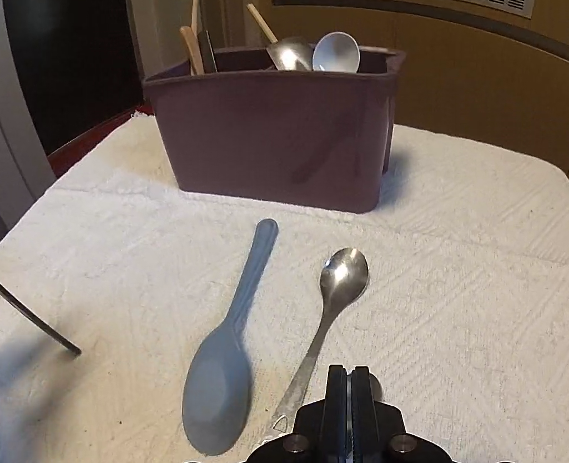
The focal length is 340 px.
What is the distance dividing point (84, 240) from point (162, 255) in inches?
3.85

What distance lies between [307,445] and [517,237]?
0.225 metres

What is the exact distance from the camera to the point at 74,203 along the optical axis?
1.055ft

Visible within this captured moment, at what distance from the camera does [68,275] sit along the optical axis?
0.787 ft

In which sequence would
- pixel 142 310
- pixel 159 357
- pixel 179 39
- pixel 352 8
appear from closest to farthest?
pixel 159 357 → pixel 142 310 → pixel 352 8 → pixel 179 39

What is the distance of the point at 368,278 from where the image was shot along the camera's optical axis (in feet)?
0.657

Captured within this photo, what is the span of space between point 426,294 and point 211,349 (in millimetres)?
125

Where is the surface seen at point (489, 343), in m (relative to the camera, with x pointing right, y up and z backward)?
(0.111, -0.059, -0.155)

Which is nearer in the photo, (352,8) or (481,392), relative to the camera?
(481,392)

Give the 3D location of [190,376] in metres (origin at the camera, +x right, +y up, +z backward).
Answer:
(-0.048, -0.067, -0.152)

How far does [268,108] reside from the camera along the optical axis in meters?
0.213

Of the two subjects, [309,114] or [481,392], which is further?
[309,114]

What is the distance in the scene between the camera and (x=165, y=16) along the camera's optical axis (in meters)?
1.714

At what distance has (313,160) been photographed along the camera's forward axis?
0.229 m

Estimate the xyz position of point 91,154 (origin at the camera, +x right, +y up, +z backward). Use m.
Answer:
(-0.269, 0.114, -0.412)

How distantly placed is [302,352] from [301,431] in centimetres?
9.0

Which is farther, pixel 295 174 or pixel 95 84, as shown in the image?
pixel 95 84

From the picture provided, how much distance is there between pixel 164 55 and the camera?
1.984 m

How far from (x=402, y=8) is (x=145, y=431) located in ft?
2.662

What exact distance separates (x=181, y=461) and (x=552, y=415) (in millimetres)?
191

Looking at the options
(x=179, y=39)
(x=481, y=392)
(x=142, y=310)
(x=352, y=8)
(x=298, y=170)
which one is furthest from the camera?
(x=179, y=39)

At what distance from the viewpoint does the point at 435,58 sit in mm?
611

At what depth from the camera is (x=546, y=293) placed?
0.172 metres
